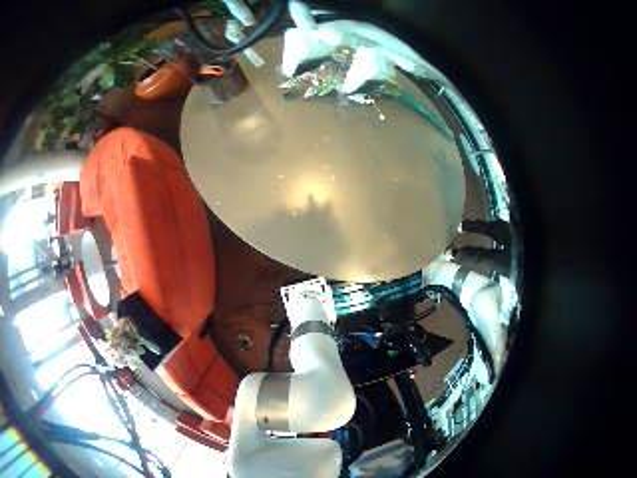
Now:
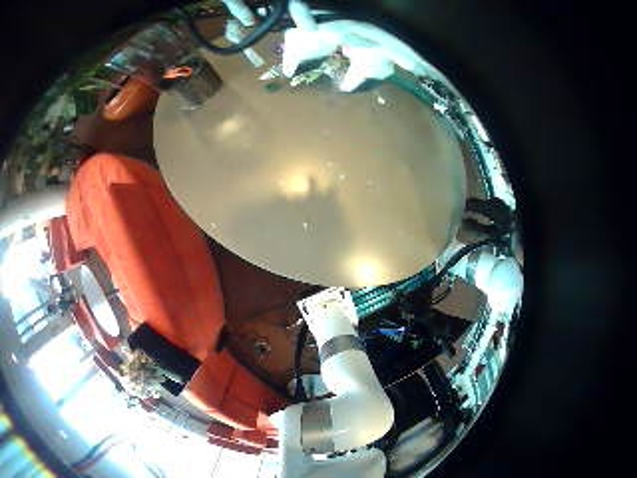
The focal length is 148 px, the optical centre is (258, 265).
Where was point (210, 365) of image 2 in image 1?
[190, 346]
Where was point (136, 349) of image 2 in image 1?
[122, 317]
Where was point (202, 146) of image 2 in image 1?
[222, 136]
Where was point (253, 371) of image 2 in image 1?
[232, 364]
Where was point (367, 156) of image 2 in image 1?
[361, 165]
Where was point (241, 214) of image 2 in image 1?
[244, 198]
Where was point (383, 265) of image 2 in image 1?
[363, 264]
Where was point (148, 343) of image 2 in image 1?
[135, 311]
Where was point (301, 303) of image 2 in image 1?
[284, 289]
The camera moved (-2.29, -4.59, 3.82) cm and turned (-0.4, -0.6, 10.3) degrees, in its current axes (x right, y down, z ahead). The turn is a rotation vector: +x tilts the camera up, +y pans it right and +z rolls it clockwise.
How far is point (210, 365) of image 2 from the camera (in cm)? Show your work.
Match in image 1: (190, 346)
Lens distortion: too large to triangulate
Depth ≈ 111.6 cm
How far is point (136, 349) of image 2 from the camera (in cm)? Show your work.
Match in image 1: (122, 317)
Lens distortion: too large to triangulate
Depth ≈ 55.5 cm
